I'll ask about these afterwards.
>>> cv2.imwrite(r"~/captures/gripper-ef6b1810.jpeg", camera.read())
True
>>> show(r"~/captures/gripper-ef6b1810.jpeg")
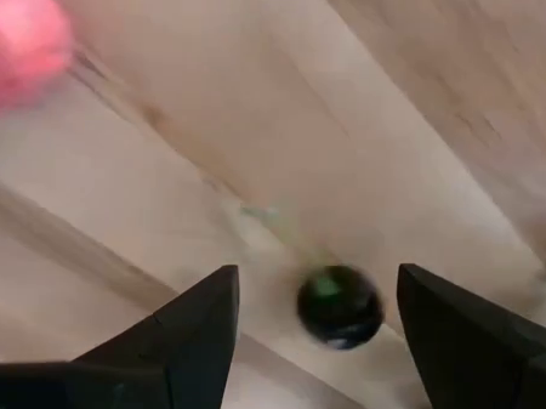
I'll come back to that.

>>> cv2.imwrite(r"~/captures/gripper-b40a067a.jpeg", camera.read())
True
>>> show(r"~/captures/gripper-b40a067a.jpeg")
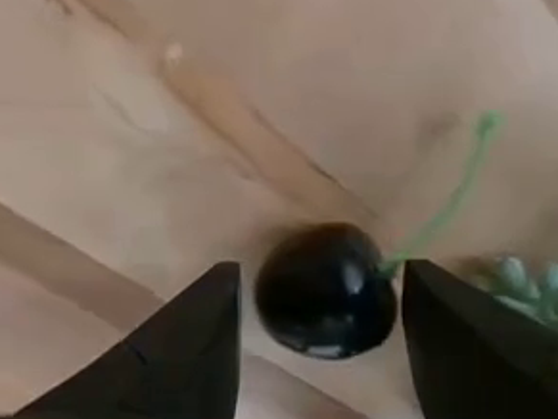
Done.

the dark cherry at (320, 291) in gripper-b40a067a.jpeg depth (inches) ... 4.4
